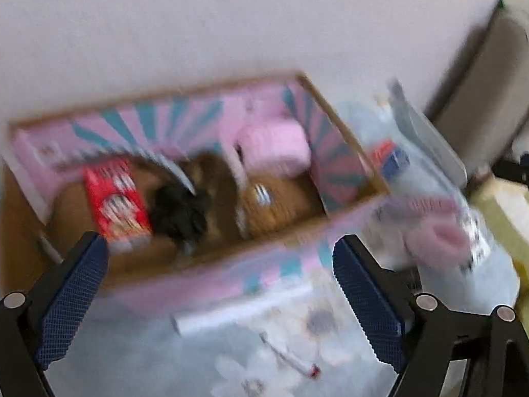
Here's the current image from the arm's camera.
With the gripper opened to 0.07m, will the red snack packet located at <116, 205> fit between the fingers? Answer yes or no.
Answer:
yes
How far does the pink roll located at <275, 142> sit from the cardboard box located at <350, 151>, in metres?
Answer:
about 0.082m
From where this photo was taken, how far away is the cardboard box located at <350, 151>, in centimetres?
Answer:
about 28.7cm
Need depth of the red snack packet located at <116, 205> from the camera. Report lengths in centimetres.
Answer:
about 29.0cm
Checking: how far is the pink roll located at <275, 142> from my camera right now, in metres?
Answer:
about 0.334m
